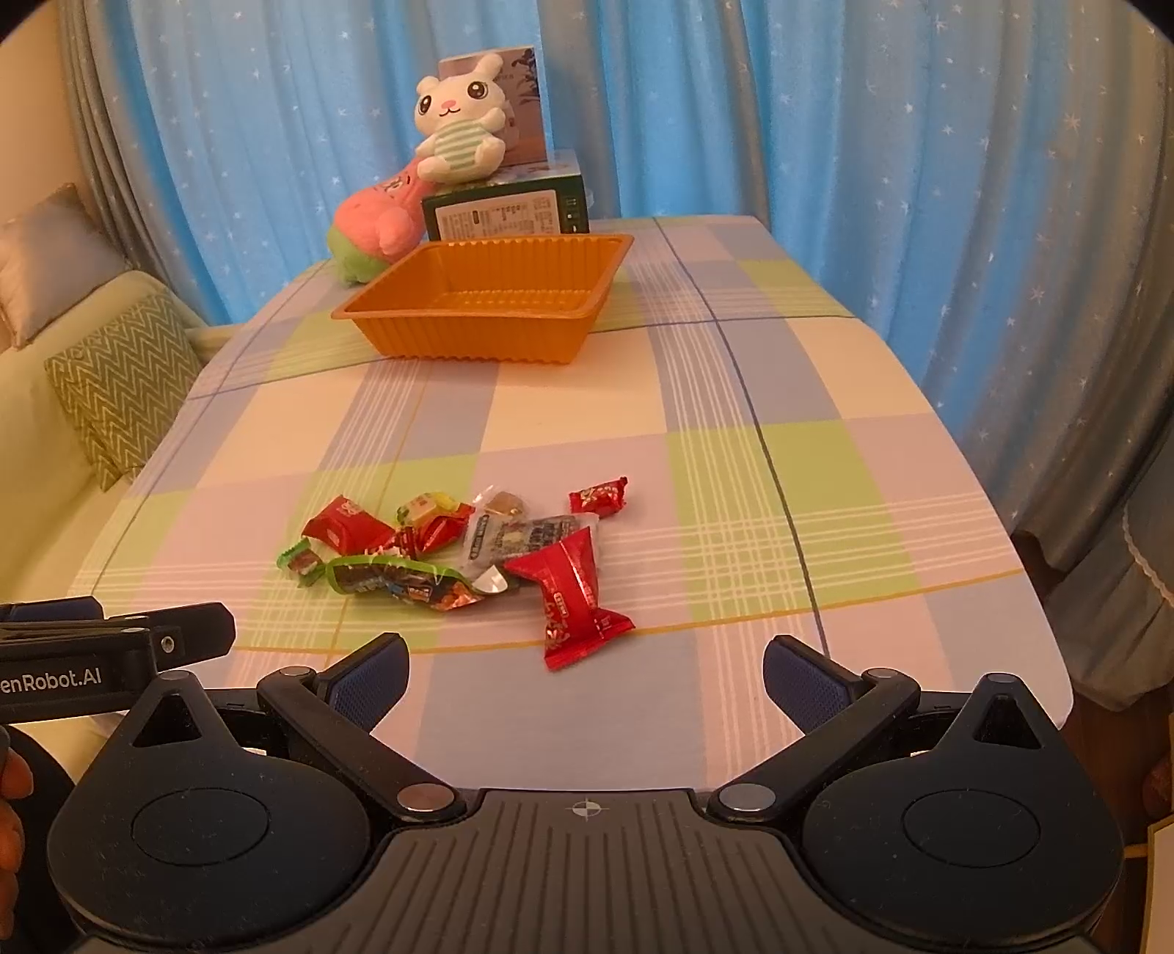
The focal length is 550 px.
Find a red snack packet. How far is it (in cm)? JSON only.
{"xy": [560, 568], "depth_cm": 29.0}
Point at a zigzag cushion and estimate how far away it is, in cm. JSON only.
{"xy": [124, 382], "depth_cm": 93.5}
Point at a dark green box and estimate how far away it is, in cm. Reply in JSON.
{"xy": [536, 197], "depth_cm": 59.4}
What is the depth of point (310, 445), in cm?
45.8
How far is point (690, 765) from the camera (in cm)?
24.4
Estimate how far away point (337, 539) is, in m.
0.355
